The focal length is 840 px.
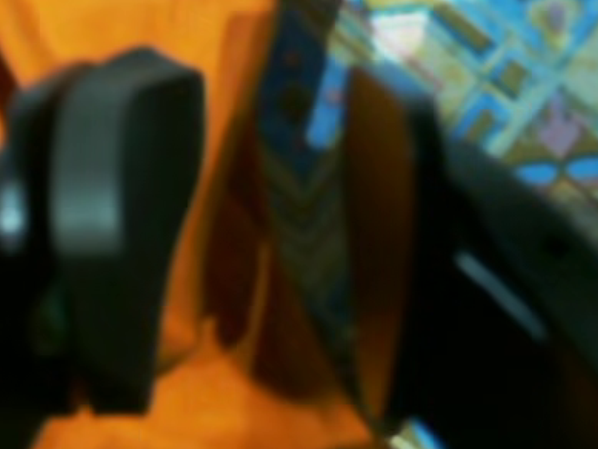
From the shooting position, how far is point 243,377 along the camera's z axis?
0.631 ft

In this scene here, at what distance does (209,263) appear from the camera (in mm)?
188

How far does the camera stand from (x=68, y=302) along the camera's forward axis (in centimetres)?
8.6

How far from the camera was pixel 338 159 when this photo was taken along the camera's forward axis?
20.0 cm

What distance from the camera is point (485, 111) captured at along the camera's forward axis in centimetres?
19.9

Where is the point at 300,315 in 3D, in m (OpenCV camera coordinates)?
(0.000, 0.021, 0.203)

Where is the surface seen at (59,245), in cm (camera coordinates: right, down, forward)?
(-2.4, 0.2, 8.2)

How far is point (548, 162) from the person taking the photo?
200 millimetres

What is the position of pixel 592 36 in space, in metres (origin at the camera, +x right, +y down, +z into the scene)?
(0.066, -0.043, 0.195)

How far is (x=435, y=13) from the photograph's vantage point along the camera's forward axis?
0.641ft

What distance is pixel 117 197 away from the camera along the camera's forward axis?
0.267 ft

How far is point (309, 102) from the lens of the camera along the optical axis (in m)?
0.20
